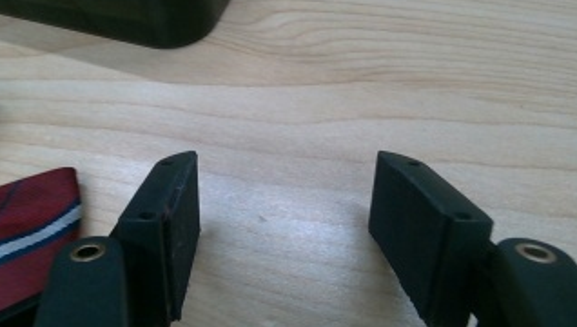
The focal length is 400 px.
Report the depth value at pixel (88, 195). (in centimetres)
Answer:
11.4
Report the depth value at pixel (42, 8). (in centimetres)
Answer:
14.3
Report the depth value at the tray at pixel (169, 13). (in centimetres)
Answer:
13.1
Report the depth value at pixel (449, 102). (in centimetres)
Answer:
13.6
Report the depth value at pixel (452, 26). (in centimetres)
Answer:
15.5
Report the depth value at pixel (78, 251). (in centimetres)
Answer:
6.3
